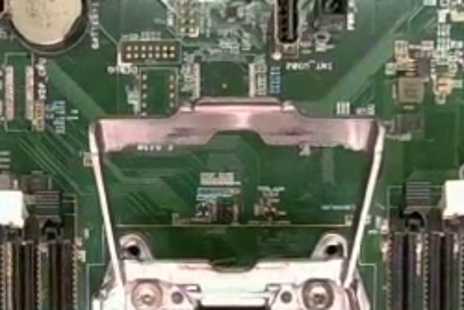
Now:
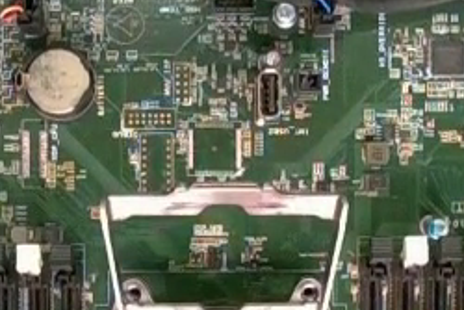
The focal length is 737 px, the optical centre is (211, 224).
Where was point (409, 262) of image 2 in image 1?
[449, 212]
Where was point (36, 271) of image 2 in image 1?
[19, 223]
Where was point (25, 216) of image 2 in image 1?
[8, 163]
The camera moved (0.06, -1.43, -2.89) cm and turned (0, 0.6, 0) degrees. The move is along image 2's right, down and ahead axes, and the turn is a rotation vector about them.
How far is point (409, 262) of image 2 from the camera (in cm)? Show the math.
Match in image 1: (449, 212)
Lens distortion: small
Corrected for the turn = (449, 212) rotated by (0, -0.6, 0) degrees = (441, 212)
Disparity in y = 212 - 262 = -50 px
Pixels from centre = 212 - 224 = -12 px
Depth = (focal length × move down - pixels from centre × move ahead) / disparity = (737 × (-1.43) - (-12) × (-2.89)) / (-50) = (-1053.91 - 34.68) / (-50) = -1088.59 / (-50) = 21.8 cm
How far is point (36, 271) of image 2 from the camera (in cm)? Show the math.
Match in image 1: (19, 223)
Lens distortion: small
Corrected for the turn = (19, 223) rotated by (0, -0.6, 0) degrees = (11, 223)
Disparity in y = 223 - 271 = -48 px
Pixels from centre = 223 - 224 = -1 px
Depth = (focal length × move down - pixels from centre × move ahead) / disparity = (737 × (-1.43) - (-1) × (-2.89)) / (-48) = (-1053.91 - 2.89) / (-48) = -1056.8 / (-48) = 22.0 cm
